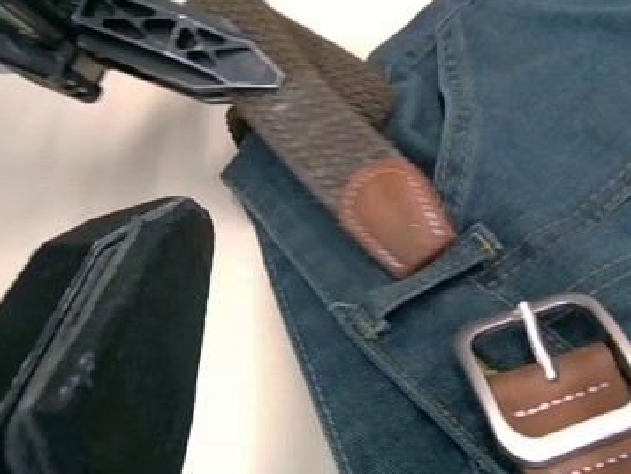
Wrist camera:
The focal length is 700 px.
How far is the surface at (511, 0) located from the surface at (428, 400)? Tell me briefly.
Answer:
It comes to 203 mm.
How far is the surface at (571, 416) located from the surface at (331, 62)? Tell me briefly.
Answer:
It comes to 169 mm.
How far is the surface at (402, 98) located from the surface at (200, 43)? Tell me briefly.
Answer:
It comes to 94 mm.
Is the surface at (511, 0) further away from the camera than the surface at (200, 43)? Return a boolean.
Answer:
true
